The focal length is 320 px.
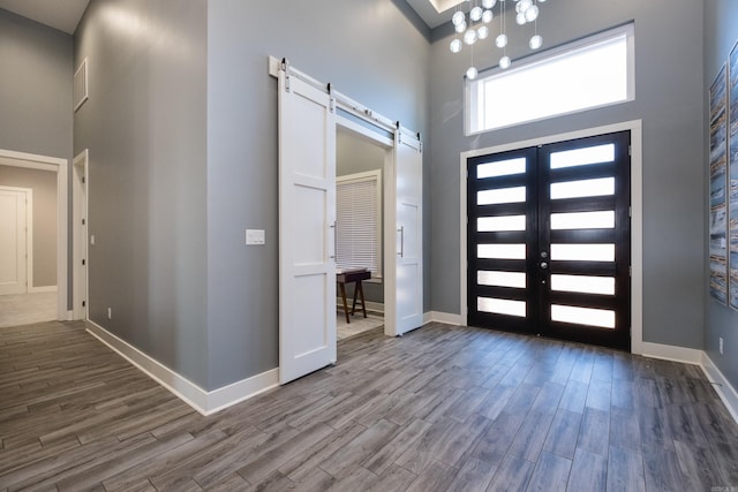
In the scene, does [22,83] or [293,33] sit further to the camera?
[22,83]

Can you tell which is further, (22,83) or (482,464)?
(22,83)

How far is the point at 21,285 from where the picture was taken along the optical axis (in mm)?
7500

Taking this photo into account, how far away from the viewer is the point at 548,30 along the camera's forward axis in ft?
13.0

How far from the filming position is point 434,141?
491cm

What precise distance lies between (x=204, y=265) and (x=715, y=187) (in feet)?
13.8

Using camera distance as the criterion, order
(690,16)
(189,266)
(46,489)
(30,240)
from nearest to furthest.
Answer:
(46,489) → (189,266) → (690,16) → (30,240)

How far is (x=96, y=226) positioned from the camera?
404cm

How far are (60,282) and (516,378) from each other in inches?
254

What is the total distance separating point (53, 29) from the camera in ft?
15.9

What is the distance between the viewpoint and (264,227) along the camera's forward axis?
2611 millimetres

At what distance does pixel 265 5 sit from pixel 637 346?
4.90 meters

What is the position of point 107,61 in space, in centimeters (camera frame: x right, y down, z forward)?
(-303, -214, 370)

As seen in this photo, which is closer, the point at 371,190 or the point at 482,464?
the point at 482,464

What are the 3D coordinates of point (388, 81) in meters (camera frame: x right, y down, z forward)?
(0.24, -2.11, 4.09)

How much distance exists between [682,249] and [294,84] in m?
4.08

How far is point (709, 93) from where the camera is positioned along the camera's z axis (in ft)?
9.55

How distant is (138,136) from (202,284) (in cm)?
186

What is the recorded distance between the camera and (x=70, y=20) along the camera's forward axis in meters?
4.69

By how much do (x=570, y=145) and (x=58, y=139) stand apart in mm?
7207

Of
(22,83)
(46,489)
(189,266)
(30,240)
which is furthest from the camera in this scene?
(30,240)

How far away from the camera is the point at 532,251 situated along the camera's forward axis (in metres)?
4.09

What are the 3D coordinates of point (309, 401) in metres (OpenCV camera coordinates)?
(-0.45, 1.19, 2.43)
